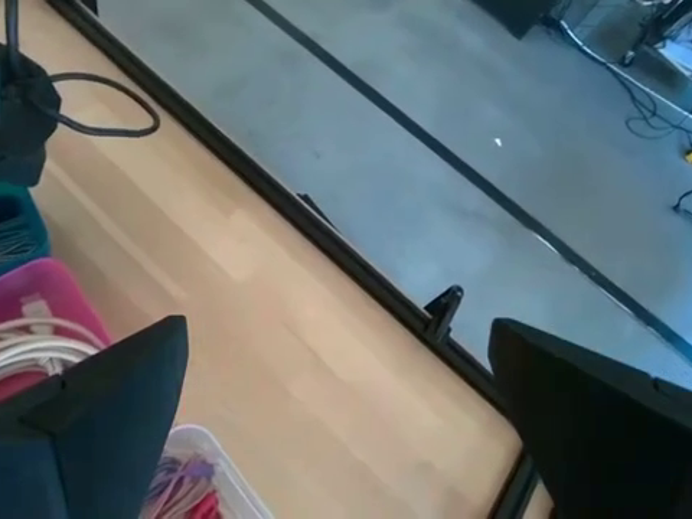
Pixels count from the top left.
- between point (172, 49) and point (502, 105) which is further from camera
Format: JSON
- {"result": "point (502, 105)"}
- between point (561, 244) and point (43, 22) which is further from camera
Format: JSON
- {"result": "point (561, 244)"}
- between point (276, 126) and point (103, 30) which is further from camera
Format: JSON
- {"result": "point (276, 126)"}
